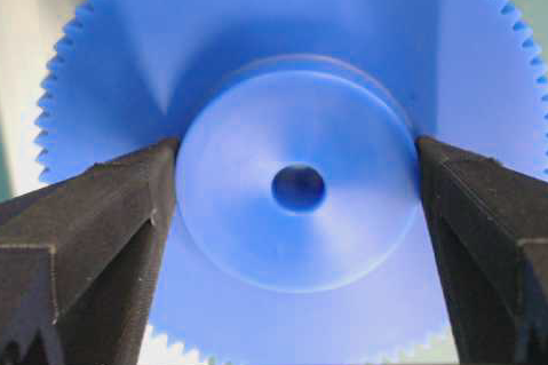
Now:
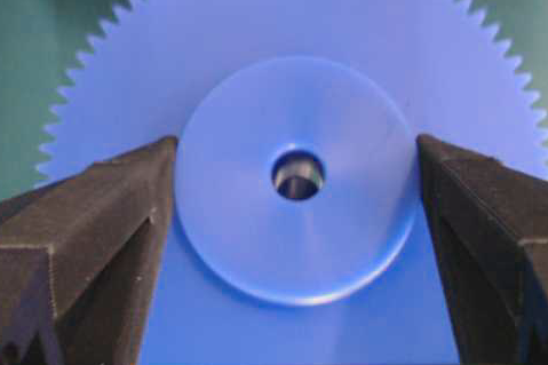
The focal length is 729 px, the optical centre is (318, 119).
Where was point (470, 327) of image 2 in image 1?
on the gripper
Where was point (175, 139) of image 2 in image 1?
moved
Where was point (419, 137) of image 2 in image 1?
moved
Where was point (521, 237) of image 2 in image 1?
on the gripper
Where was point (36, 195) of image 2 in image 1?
on the gripper
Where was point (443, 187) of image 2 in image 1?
on the gripper
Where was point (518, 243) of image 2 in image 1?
on the gripper
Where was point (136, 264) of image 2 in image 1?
on the gripper
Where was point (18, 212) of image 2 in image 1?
on the gripper
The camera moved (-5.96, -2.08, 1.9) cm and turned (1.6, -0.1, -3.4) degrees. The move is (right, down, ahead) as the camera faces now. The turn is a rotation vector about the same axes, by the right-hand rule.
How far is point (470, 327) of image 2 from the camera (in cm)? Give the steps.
Match in image 1: it moves with the camera, so can't triangulate
Depth by eye ≈ 12.4 cm
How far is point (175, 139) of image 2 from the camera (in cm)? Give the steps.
Match in image 1: it moved, so can't triangulate
Depth by eye ≈ 15.9 cm
